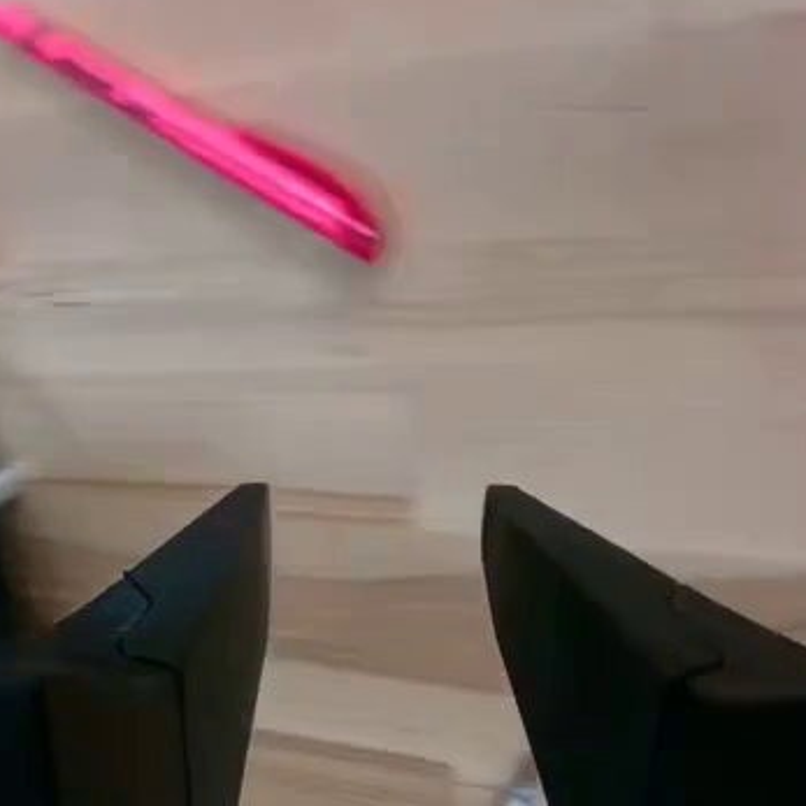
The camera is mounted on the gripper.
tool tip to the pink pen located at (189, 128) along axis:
124 millimeters
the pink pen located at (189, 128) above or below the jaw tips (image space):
above
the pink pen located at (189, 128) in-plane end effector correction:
47 millimeters to the left, 53 millimeters up
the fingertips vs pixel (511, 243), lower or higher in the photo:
lower
